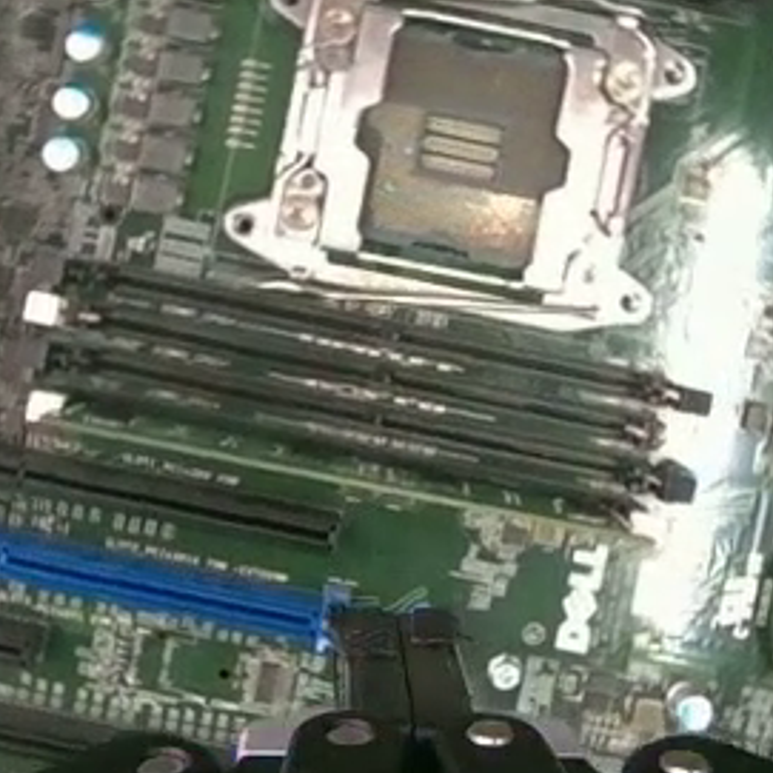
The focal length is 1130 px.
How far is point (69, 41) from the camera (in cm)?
26.4
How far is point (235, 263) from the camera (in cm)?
27.1
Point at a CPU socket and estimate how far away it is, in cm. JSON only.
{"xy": [463, 135], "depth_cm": 26.9}
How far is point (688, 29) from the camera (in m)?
0.272
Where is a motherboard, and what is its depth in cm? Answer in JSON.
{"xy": [375, 169], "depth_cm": 26.9}
